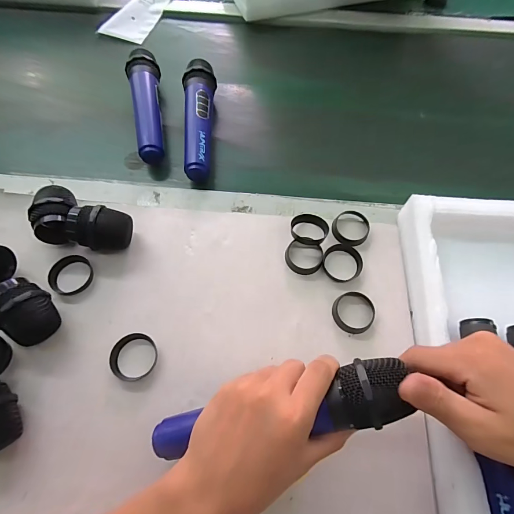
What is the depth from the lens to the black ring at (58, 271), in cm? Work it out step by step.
Edge pixels: (47, 275), (94, 275)
True span parallel to the image plane ~ 5.1 cm
Span in pixels = 94 - 47 = 47 px
Focal length ~ 320 px
Distance = focal length * true span / span in pixels = 320 * 5.1 / 47 = 34.7 cm
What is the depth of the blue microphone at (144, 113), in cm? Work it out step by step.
Edge pixels: (139, 47), (158, 165)
True span parallel to the image plane ~ 17.1 cm
Span in pixels = sqrt((158 - 139)**2 + (165 - 47)**2) = 120 px
Distance = focal length * true span / span in pixels = 320 * 17.1 / 120 = 45.6 cm
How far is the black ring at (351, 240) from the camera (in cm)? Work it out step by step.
Edge pixels: (331, 228), (369, 228)
True span parallel to the image plane ~ 4.6 cm
Span in pixels = 369 - 331 = 38 px
Distance = focal length * true span / span in pixels = 320 * 4.6 / 38 = 38.7 cm
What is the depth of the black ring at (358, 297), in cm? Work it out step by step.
Edge pixels: (331, 313), (375, 313)
True span parallel to the image plane ~ 4.6 cm
Span in pixels = 375 - 331 = 44 px
Distance = focal length * true span / span in pixels = 320 * 4.6 / 44 = 33.5 cm
